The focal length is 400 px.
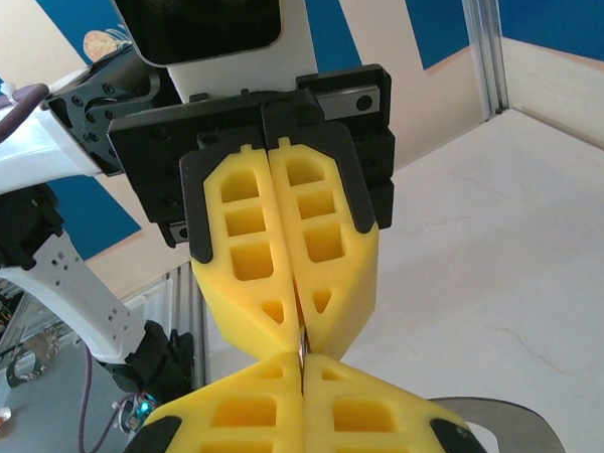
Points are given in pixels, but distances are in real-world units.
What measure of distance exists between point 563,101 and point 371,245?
0.730 metres

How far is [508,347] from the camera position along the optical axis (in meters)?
0.457

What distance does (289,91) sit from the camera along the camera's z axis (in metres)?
0.142

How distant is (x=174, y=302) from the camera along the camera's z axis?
2.614 feet

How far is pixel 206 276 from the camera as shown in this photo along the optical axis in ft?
0.329

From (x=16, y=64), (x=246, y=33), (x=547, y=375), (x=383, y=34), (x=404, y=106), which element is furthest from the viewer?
(x=404, y=106)

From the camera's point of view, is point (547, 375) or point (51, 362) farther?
point (51, 362)

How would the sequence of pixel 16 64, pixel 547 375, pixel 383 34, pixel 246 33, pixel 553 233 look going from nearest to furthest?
1. pixel 246 33
2. pixel 547 375
3. pixel 553 233
4. pixel 16 64
5. pixel 383 34

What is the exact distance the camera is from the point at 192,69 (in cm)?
13.1

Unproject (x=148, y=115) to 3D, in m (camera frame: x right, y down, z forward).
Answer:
(-0.051, -0.037, 0.130)

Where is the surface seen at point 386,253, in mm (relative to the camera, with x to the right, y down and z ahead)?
(138, 44, 649)

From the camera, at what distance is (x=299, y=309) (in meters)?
0.099

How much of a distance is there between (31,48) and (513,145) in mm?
809

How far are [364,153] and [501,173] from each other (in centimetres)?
60.0

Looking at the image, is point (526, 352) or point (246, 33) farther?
point (526, 352)

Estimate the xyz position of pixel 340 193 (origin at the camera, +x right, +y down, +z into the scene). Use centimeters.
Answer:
(1.1, -0.9, 11.0)

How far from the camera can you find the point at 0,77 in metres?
0.615

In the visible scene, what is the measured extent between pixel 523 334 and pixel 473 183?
29.7cm

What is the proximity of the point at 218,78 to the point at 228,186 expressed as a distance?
0.149ft

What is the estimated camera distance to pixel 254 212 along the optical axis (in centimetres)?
10.9

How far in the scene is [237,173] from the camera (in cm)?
11.5

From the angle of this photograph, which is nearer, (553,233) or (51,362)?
(553,233)

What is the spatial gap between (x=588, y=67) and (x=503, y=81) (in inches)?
8.46
